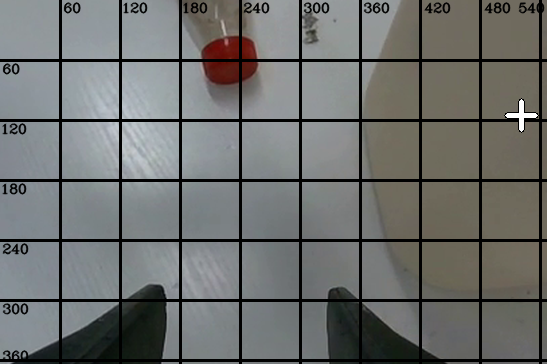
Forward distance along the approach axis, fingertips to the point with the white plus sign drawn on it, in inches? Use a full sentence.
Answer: The forward offset of the point with the white plus sign drawn on it from the gripper's fingertips along the approach axis is 2.7 inches.
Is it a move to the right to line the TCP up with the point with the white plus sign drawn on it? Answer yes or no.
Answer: Yes.
